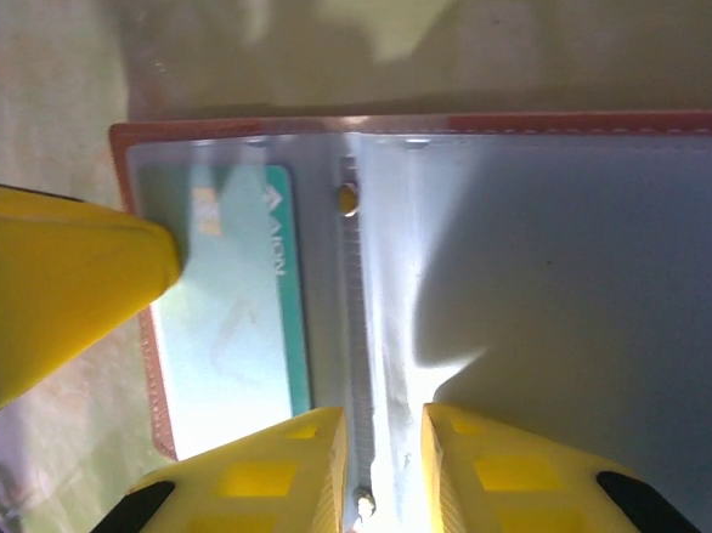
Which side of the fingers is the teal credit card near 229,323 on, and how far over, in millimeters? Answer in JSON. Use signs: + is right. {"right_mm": -37}
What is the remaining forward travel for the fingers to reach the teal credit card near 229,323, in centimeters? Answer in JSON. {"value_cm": 2.5}
